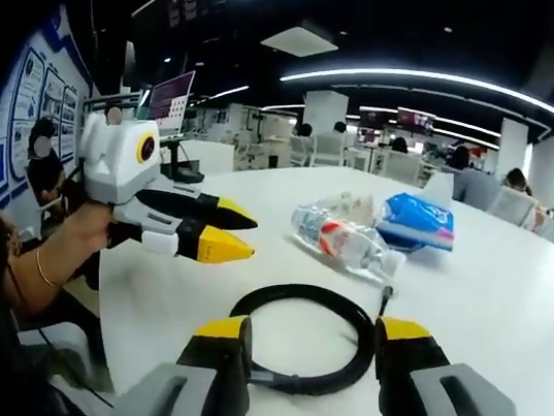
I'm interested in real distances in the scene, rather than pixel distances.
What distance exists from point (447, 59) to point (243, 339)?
427.0cm

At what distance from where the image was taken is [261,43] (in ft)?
9.726

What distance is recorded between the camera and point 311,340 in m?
0.164

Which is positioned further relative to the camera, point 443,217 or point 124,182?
point 443,217

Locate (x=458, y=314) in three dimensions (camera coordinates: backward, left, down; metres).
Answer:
(-0.170, -0.213, 0.126)

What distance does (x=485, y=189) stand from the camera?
1.014 meters

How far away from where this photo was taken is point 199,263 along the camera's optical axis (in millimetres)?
265

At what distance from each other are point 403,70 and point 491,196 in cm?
341.5

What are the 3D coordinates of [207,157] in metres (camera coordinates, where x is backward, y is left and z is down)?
(-2.196, 0.738, -0.535)

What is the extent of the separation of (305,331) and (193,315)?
10.8cm

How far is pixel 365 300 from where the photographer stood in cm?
21.2

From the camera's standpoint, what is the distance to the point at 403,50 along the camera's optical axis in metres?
2.496

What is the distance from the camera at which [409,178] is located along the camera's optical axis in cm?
233.0

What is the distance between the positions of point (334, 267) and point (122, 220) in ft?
0.828

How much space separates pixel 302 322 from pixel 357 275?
11.1 cm

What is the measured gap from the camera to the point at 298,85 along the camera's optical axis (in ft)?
15.875

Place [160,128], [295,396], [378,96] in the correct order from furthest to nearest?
[378,96]
[160,128]
[295,396]

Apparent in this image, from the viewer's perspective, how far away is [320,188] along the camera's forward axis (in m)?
0.686

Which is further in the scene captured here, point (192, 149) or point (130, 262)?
point (192, 149)

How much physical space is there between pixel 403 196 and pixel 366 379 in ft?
0.949

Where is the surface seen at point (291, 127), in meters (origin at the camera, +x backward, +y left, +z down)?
(-5.101, -0.312, -1.972)

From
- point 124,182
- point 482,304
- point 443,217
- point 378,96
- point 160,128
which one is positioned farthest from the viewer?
point 378,96
